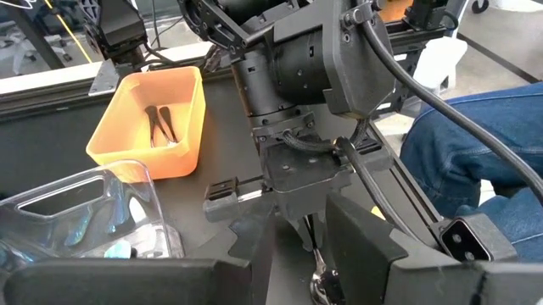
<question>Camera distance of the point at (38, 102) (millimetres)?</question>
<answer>527 millimetres</answer>
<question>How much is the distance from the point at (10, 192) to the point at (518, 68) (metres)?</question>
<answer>2.658 metres</answer>
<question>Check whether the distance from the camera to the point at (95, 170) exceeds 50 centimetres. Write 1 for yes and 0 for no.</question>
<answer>0</answer>
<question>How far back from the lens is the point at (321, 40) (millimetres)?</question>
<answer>166 millimetres</answer>
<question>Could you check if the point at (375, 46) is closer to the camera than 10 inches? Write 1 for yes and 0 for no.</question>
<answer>1</answer>
